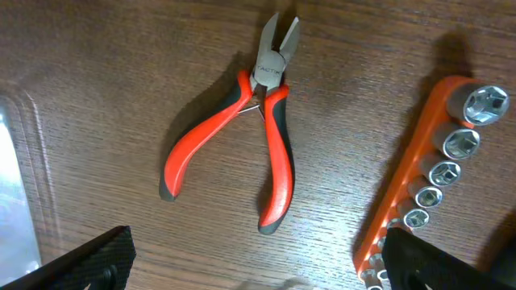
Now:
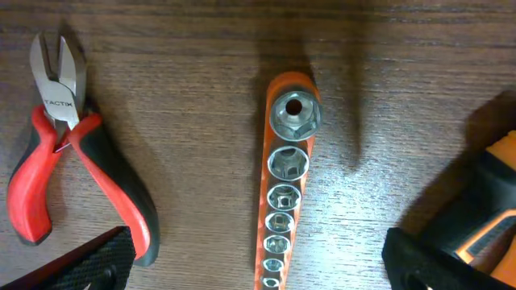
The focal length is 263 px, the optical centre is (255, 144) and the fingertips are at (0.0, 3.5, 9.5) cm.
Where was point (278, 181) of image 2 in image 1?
[444, 159]
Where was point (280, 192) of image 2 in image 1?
[443, 168]
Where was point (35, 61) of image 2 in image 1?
[265, 33]
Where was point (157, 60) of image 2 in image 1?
[353, 50]
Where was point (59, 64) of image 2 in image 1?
[283, 39]
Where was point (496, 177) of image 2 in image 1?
out of view
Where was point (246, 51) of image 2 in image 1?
[429, 53]
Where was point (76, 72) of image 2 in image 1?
[294, 47]
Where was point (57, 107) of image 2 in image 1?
[265, 73]
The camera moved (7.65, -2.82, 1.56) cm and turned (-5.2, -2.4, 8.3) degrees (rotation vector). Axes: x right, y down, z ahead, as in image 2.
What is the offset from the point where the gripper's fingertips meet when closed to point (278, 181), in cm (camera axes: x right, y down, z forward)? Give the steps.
In image 1: (444, 159)
Lens distortion: small
With the camera's turn undone = (444, 159) rotated by (5.2, 2.4, -8.3) degrees = (460, 106)
Shift in x = 460 - 278 = 182 px
Pixels from centre = 460 - 255 = 205 px
Depth = (focal length * move right - pixels from centre * move ahead) / shift = (263 * 7.65 - 205 * 1.56) / 182 = (2011.95 - 319.8) / 182 = 1692.15 / 182 = 9.3 cm
Right of the camera = (x - centre x) * depth / focal length = (278 - 255) * 9.3 / 263 = 0.8 cm
Down from the camera = (y - centre y) * depth / focal length = (181 - 144) * 9.3 / 263 = 1.3 cm
Offset = (right, down, depth) - fingertips = (0.8, 1.3, 9.3) - (0.0, 3.5, 9.5) = (0.8, -2.2, -0.2) cm
If I closed now, would that point be between the fingertips? no
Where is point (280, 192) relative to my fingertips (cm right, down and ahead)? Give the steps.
In image 1: (443, 168)
Lens distortion: small
With the camera's turn undone = (443, 168) rotated by (5.2, 2.4, -8.3) degrees = (460, 115)
Shift in x = 460 - 280 = 180 px
Pixels from centre = 460 - 255 = 205 px
Depth = (focal length * move right - pixels from centre * move ahead) / shift = (263 * 7.65 - 205 * 1.56) / 180 = (2011.95 - 319.8) / 180 = 1692.15 / 180 = 9.4 cm
Right of the camera = (x - centre x) * depth / focal length = (280 - 255) * 9.4 / 263 = 0.9 cm
Down from the camera = (y - centre y) * depth / focal length = (192 - 144) * 9.4 / 263 = 1.7 cm
Offset = (right, down, depth) - fingertips = (0.9, 1.7, 9.4) - (0.0, 3.5, 9.5) = (0.9, -1.8, -0.1) cm
If I closed now, would that point be between the fingertips? maybe
